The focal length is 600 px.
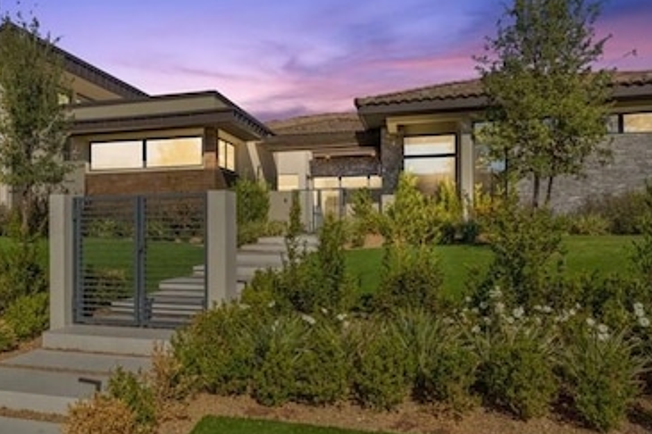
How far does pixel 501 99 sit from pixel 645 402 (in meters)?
8.73

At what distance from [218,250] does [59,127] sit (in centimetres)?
1113

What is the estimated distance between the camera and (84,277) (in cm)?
826

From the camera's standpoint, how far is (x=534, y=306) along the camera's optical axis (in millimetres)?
6811

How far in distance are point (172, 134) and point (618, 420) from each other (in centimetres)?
1723

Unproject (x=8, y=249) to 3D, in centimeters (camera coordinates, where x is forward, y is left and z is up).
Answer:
(1007, 568, -57)

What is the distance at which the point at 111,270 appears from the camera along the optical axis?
891cm

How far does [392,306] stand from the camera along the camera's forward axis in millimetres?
7298

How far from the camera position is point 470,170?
1893 cm

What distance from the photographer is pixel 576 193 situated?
1835 cm

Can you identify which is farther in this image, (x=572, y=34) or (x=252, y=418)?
(x=572, y=34)

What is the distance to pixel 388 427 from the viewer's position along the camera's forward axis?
554cm

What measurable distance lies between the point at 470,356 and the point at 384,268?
2.44 metres

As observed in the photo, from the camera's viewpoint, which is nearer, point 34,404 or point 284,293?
point 34,404

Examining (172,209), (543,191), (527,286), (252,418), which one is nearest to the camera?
(252,418)

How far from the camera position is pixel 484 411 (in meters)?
5.85

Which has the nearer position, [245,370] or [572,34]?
[245,370]

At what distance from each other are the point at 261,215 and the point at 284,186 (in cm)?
1067

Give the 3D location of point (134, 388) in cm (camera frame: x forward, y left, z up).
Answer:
(509, 168, -151)

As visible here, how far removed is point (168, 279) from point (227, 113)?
35.9 ft

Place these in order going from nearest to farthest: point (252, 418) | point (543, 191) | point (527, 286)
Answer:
1. point (252, 418)
2. point (527, 286)
3. point (543, 191)

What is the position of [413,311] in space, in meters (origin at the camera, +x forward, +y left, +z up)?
(7.06, -0.96, -1.08)

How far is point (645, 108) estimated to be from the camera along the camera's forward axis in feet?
60.6
